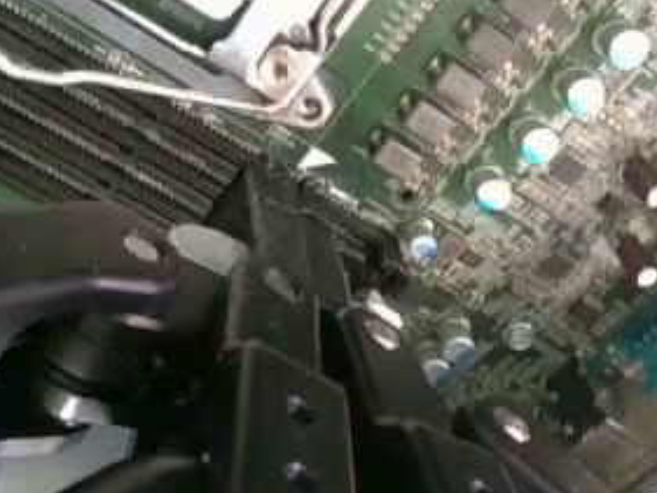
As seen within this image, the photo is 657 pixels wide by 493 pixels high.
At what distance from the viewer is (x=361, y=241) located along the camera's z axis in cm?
22.3

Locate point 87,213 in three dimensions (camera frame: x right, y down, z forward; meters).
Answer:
(-0.029, -0.004, 0.109)

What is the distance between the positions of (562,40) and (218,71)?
73 millimetres

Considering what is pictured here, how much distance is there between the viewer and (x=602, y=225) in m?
0.230

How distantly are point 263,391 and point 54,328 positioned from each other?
26mm

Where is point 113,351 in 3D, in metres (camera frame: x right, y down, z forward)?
(-0.025, 0.012, 0.105)

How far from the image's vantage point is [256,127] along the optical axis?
209 millimetres

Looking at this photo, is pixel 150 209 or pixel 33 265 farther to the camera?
pixel 150 209

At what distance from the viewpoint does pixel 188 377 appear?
4.31 inches

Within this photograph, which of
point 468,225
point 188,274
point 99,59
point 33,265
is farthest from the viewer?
point 468,225

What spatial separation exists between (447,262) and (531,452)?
0.117 meters

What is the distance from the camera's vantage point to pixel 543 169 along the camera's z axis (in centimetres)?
22.1

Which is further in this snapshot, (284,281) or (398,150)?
(398,150)

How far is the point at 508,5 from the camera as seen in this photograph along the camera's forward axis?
0.194 meters

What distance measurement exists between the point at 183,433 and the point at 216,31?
4.46 inches

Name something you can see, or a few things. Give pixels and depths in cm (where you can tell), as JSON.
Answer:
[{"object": "motherboard", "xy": [588, 68], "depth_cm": 20.7}, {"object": "thin white wire", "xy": [97, 82]}, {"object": "cpu cover", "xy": [274, 31], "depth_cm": 19.1}]

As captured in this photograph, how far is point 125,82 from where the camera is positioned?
0.199m

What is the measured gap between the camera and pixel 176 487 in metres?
0.082
